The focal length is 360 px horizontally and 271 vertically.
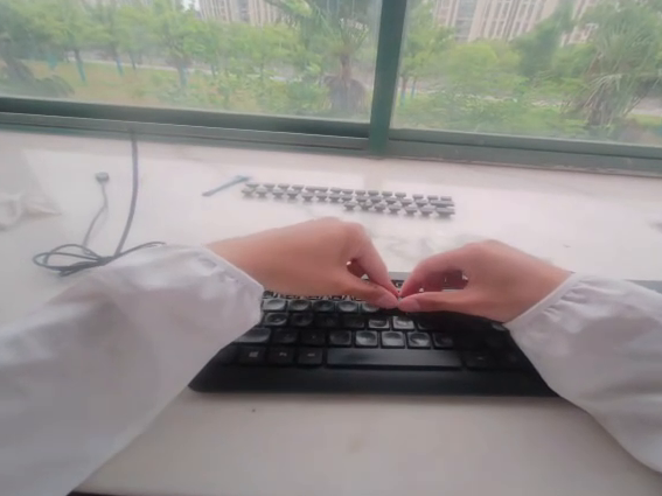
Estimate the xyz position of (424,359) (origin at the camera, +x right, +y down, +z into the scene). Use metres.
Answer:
(0.065, 0.101, 0.241)

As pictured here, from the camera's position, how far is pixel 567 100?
4599mm

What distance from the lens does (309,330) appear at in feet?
0.871

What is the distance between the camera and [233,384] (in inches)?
9.33

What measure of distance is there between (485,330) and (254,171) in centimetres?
52.7

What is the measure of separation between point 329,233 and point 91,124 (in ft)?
2.774

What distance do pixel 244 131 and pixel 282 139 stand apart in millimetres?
80

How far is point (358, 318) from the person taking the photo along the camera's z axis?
0.910 ft

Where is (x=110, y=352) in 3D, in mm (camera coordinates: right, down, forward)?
(-105, 67, 185)

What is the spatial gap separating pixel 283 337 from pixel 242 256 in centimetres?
8.6

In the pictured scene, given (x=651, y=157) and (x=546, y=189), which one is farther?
(x=651, y=157)

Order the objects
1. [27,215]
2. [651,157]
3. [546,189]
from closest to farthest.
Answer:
[27,215], [546,189], [651,157]

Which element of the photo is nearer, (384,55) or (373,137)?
(384,55)

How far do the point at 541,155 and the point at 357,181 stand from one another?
0.443 metres

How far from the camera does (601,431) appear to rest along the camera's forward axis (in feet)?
0.660

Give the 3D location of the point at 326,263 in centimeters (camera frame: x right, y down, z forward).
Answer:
(-0.2, 1.4, 24.1)

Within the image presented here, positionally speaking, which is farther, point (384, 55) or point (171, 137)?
point (171, 137)

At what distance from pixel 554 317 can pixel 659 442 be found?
91 mm

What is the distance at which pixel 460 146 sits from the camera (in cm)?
75.5

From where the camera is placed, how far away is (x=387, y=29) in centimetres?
59.9

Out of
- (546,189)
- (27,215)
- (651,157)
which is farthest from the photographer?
(651,157)

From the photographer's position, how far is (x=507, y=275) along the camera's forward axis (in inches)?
9.07

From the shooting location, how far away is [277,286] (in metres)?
0.234
